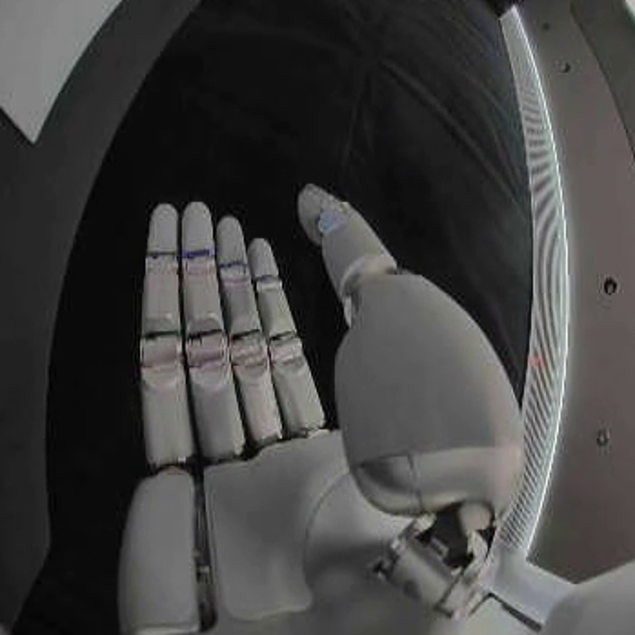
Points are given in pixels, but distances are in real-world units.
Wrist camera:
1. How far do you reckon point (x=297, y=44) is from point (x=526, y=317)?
About 134.7 centimeters.
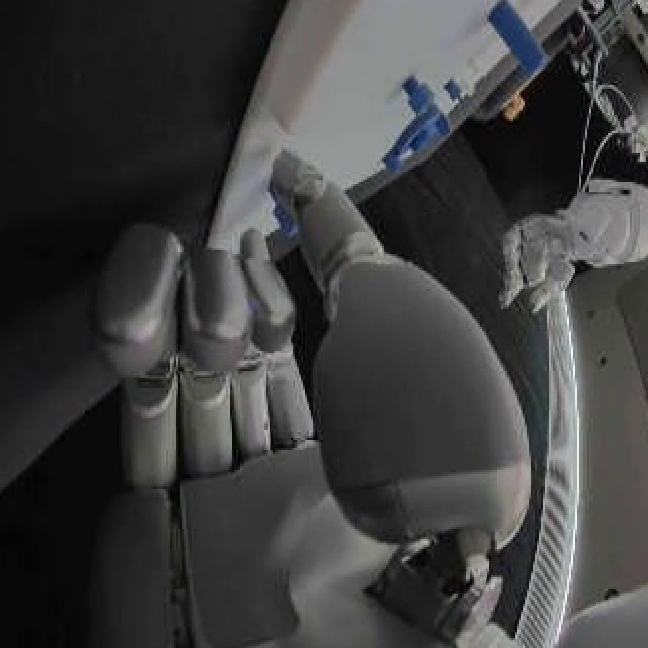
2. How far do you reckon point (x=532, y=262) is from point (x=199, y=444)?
About 44.5 centimeters.
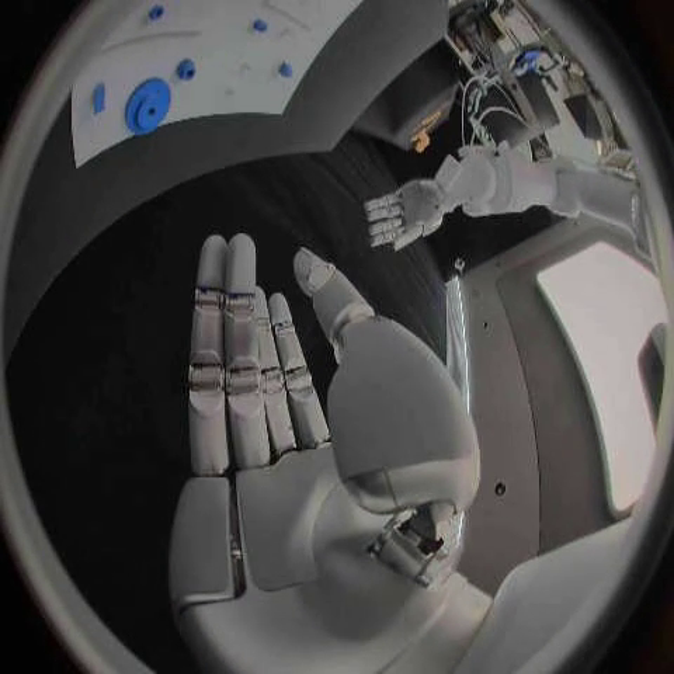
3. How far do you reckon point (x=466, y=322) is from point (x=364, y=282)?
About 157.0 centimeters.
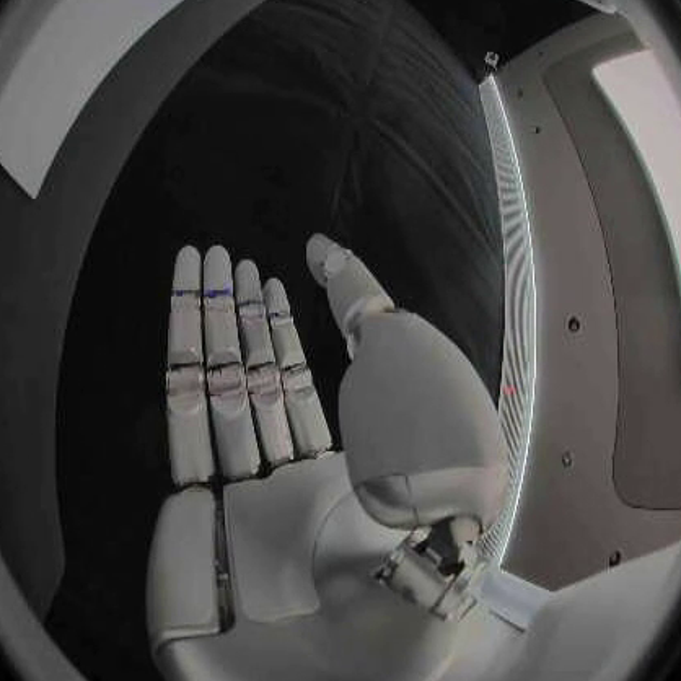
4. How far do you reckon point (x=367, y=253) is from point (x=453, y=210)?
About 62.1 centimeters.
